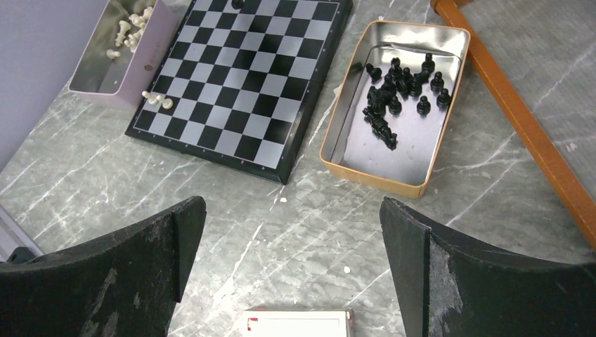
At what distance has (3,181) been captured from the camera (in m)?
0.55

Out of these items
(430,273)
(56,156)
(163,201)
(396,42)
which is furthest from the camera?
(56,156)

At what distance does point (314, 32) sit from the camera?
429mm

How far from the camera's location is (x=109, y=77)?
21.40 inches

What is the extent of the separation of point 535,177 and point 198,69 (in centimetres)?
46.1

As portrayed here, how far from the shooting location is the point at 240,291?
36.3cm

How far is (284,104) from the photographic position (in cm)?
40.6

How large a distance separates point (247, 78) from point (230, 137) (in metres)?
0.09

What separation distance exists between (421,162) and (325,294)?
18.4 centimetres

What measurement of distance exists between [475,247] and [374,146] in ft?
0.96

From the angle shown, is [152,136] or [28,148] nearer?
[152,136]

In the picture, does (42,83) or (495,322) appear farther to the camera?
(42,83)

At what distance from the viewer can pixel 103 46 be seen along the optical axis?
541mm

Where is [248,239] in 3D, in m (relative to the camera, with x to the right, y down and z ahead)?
(-0.069, 0.091, 0.380)

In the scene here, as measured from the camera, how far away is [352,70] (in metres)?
0.36

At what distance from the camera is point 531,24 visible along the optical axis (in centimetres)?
36.1

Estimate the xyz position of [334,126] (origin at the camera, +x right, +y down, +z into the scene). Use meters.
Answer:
(0.036, -0.048, 0.360)

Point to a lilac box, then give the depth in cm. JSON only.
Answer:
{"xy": [150, 53], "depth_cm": 49.9}

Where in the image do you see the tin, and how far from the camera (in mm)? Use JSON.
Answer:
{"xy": [372, 180], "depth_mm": 326}
